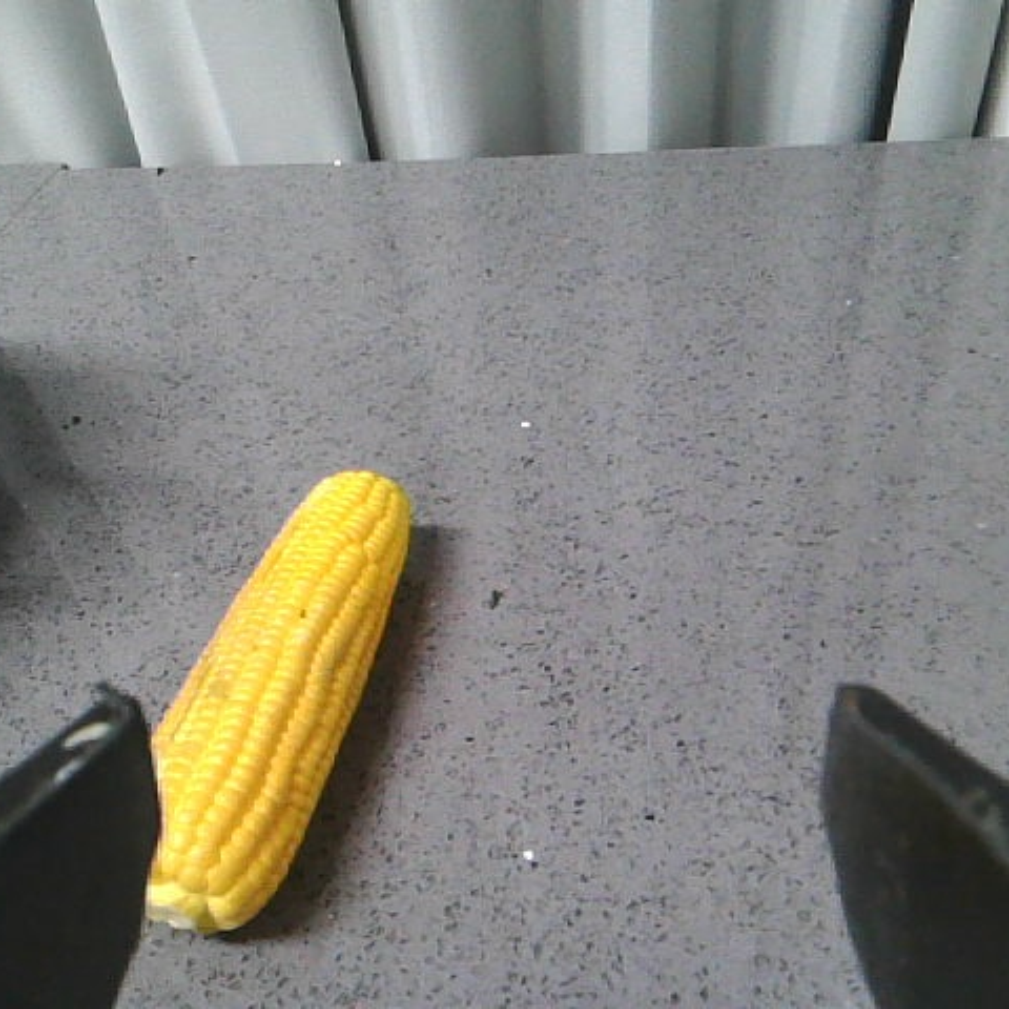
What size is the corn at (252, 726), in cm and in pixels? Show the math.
Real size ≈ 15.1 cm
Opposite edges: (172, 923), (355, 474)
Size in pixels = √((355 − 172)² + (923 − 474)²) = 485 px
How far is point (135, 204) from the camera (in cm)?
62.2
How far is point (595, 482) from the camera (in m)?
0.404
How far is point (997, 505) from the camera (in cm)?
37.3
